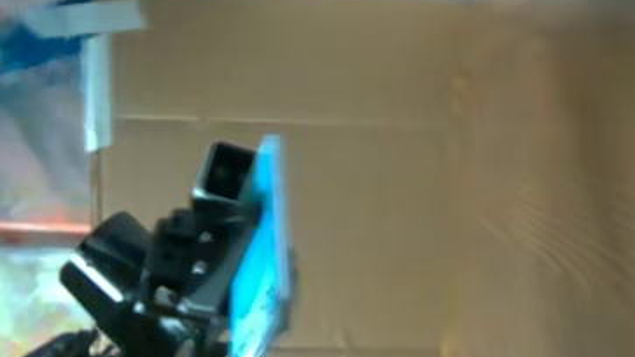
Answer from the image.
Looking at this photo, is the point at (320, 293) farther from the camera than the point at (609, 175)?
yes

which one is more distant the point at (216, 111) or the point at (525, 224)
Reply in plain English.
Of the point at (216, 111) and the point at (525, 224), the more distant from the viewpoint is the point at (216, 111).

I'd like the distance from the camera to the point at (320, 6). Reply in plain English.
In camera coordinates, the point at (320, 6) has a depth of 90.8 centimeters.

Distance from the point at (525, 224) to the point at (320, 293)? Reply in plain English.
Going straight from the point at (320, 293) to the point at (525, 224) covers 45.3 centimeters.

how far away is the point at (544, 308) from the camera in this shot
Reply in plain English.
Looking through the camera, the point at (544, 308) is about 54.0 centimeters away.

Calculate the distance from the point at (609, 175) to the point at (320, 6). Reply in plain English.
As the crow flies, the point at (609, 175) to the point at (320, 6) is 60.6 centimeters.

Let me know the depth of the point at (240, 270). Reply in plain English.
The point at (240, 270) appears at a camera distance of 34.5 centimeters.

